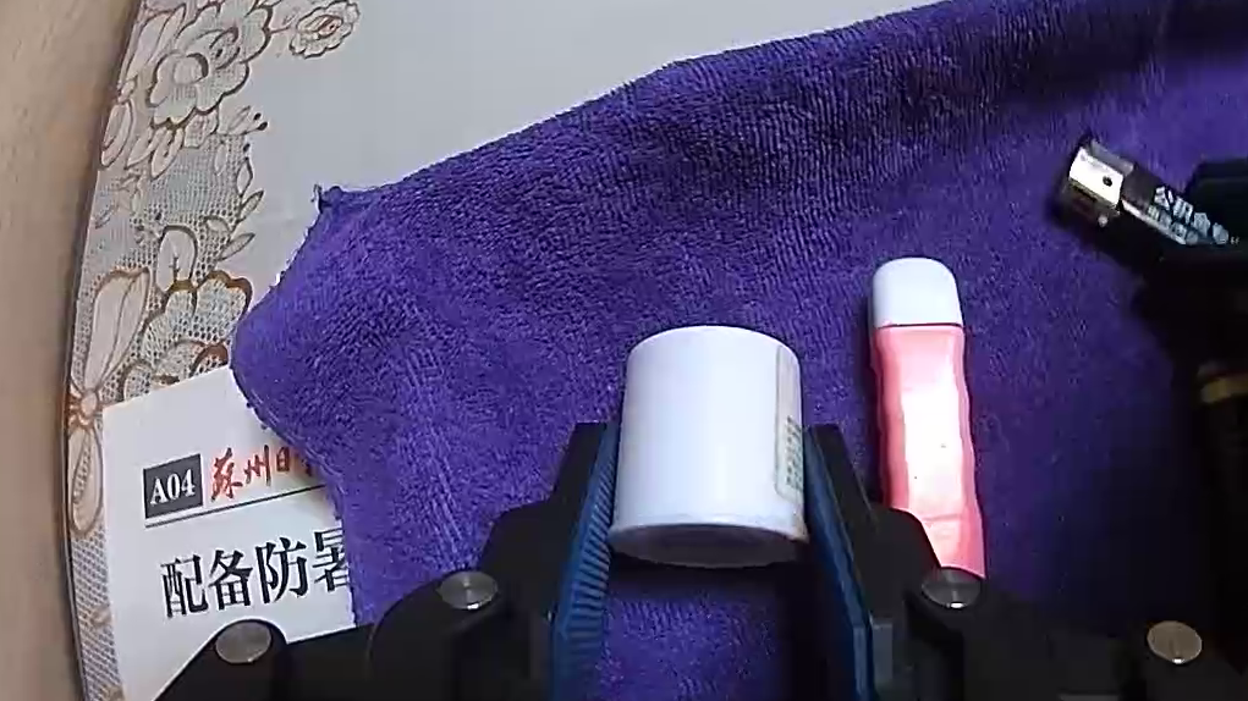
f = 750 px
If the arm swaps the places of the white bottle seen at (705, 446) and the pink tube seen at (923, 408), which way does the pink tube seen at (923, 408) travel in the image, right or left?

left

If the pink tube seen at (923, 408) and the white bottle seen at (705, 446) swapped places, on which side of the white bottle seen at (705, 446) would the pink tube seen at (923, 408) then be in the image, left or right?

left

